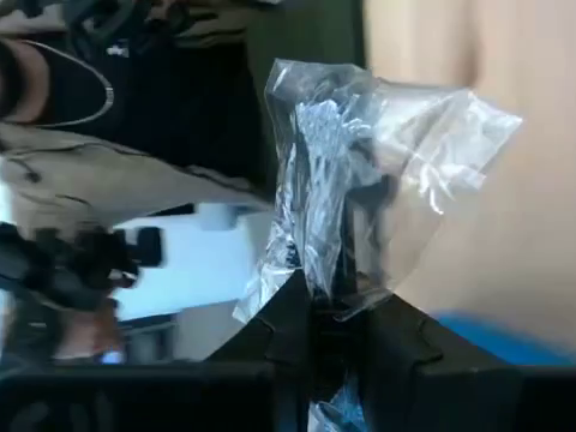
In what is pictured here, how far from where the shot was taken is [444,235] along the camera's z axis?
0.246 m

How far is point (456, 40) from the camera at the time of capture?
22.3cm

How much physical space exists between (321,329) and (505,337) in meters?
0.174

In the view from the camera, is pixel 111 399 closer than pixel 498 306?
Yes

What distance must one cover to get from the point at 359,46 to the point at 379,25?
26 mm

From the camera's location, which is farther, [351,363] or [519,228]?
[519,228]

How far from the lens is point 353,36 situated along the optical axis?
1.022 ft

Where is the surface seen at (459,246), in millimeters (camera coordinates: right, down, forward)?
(103, 18, 235)

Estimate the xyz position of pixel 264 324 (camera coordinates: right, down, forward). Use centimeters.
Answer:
(-0.4, 2.0, 7.2)

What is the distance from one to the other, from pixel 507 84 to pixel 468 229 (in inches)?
3.19

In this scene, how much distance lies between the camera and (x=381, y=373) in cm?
7.2

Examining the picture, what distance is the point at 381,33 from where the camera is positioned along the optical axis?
0.281 metres

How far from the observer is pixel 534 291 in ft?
0.638

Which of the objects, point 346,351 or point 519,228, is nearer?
point 346,351

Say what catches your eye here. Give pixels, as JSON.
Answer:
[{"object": "grey mesh disc", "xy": [358, 180]}]

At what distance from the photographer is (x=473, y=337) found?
216mm

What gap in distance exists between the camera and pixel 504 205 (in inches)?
8.11
